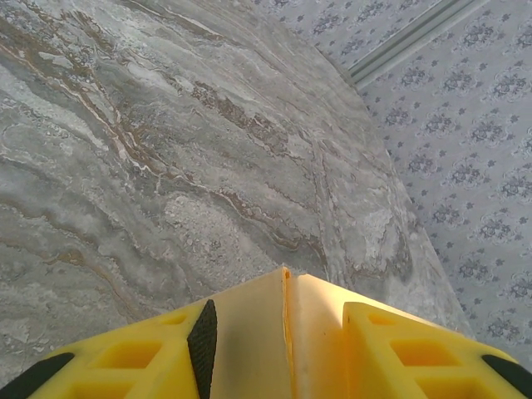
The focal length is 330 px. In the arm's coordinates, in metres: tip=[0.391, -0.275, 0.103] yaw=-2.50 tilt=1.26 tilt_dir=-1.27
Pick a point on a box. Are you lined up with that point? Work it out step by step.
Box: at (287, 325)
Going straight down, the gripper lands at: (274, 322)
Error right in the image ≈ -0.005 m (as if seen from straight overhead; perspective puts the point's pixel right of the landing spot)
Error up in the image ≈ -0.004 m
Image right, in the arm's axes = (cos(yaw), sin(yaw)) = (cos(-2.50), sin(-2.50)) = (-0.801, -0.598)
Image up, in the arm's axes = (-sin(yaw), cos(yaw)) = (0.598, -0.801)
Move = error right * image right + error up * image up = -0.005 * (-0.801, -0.598) + (-0.004) * (0.598, -0.801) = (0.002, 0.006) m
Target = tip + move = (0.391, -0.275) + (0.002, 0.006) = (0.393, -0.269) m
Distance to move = sqrt(0.002^2 + 0.006^2) = 0.006 m
Lined up (within 0.02 m)? 0.006 < 0.02, so yes
